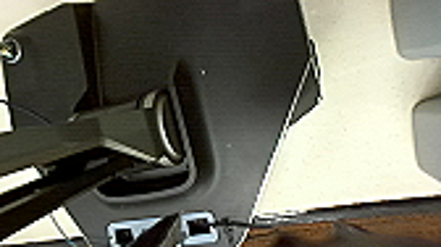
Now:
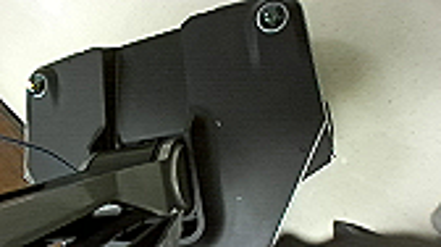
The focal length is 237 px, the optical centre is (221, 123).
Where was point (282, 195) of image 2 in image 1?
[269, 140]
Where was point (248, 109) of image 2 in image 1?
[232, 55]
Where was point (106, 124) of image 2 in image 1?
[87, 85]
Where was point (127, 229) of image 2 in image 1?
[116, 174]
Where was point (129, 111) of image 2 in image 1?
[111, 70]
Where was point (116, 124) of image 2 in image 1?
[98, 84]
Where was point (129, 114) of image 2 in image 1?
[111, 73]
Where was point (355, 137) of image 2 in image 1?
[342, 86]
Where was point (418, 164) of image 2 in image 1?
[403, 107]
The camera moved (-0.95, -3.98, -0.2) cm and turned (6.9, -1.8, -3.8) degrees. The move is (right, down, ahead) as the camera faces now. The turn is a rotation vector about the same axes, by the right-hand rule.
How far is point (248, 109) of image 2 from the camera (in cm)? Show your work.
In image 1: (232, 55)
Lens distortion: small
With the camera's turn undone = (232, 55) rotated by (-6.9, 1.8, 3.8) degrees = (243, 86)
Parallax in y = 86 − 109 = -23 px
Pixels from centre = 86 − 123 = -37 px
Depth = (focal length × move down − pixels from centre × move ahead) / parallax = (237 × (-3.98) − (-37) × (-0.2)) / (-23) = (-943.26 − 7.4) / (-23) = -950.66 / (-23) = 41.3 cm
